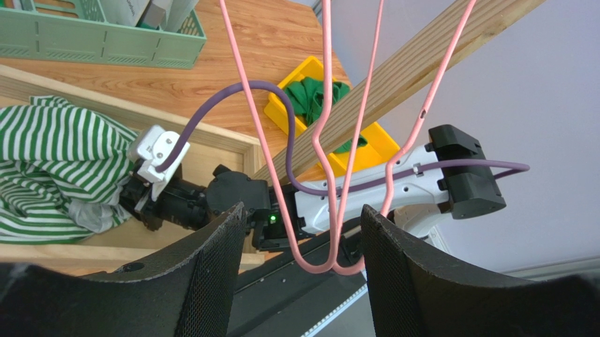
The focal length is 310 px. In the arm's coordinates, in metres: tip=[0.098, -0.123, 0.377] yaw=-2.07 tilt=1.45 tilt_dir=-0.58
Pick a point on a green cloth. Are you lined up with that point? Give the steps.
Green cloth: pixel (65, 164)
Going straight down, the gripper lands at: (144, 301)
Gap right in the image ≈ -0.138 m
Gap up in the image ≈ 0.131 m
Image right, in the arm's axes = (cos(yaw), sin(yaw)) = (cos(-2.07), sin(-2.07)) = (-0.479, -0.878)
Image up, in the arm's axes = (-sin(yaw), cos(yaw)) = (0.878, -0.479)
Move = gap right × image right + gap up × image up = -0.138 × (-0.479, -0.878) + 0.131 × (0.878, -0.479) = (0.181, 0.058) m
Target = tip + move = (0.098, -0.123) + (0.181, 0.058) = (0.279, -0.065) m
Distance to move = √(0.181² + 0.058²) = 0.190 m
Lined up (within 0.02 m)? 0.190 ≥ 0.02, so no
